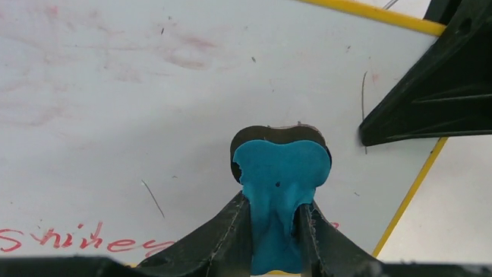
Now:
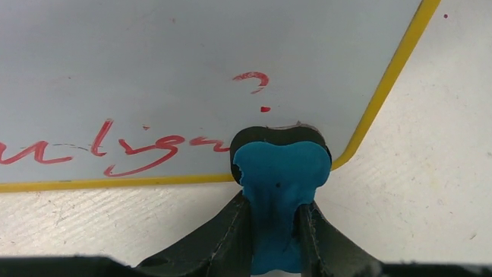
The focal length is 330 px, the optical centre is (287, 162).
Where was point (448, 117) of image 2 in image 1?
[414, 237]
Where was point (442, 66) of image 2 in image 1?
[409, 207]
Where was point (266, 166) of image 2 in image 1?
moved
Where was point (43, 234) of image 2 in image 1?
out of view
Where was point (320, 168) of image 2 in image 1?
on the gripper
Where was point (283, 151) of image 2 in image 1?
moved
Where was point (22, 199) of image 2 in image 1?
hidden
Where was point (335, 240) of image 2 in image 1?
on the gripper
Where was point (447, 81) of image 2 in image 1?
[413, 215]
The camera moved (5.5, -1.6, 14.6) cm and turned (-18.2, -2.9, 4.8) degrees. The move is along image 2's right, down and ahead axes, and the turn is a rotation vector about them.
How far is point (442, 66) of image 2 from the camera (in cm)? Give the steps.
Match in image 1: (409, 207)
Lens distortion: small
Without the rotation = (409, 207) rotated by (18.2, 2.9, -4.8) degrees = (429, 90)
Parallax in y = 90 - 66 = 24 px
Pixels from centre = 90 - 162 = -72 px
Depth = (focal length * move down - pixels from centre * move ahead) / parallax = (330 * (-1.6) - (-72) * 14.6) / 24 = (-528 - (-1051.2)) / 24 = 523.2 / 24 = 21.8 cm
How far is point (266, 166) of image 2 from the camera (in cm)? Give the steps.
Match in image 1: it moved, so can't triangulate
Estimated depth ~ 12.2 cm
